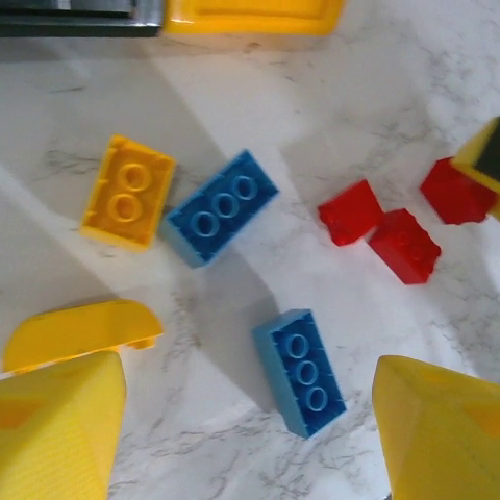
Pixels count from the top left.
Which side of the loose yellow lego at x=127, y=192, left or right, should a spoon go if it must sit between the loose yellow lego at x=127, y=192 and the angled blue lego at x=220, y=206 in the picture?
right
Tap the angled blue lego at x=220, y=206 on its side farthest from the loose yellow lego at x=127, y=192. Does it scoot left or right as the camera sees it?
left
